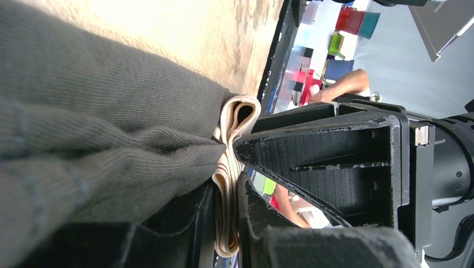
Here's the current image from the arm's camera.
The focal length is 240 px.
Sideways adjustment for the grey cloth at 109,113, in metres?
0.026 to the left
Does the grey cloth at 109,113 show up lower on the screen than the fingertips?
no
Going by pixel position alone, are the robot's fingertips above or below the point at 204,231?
above
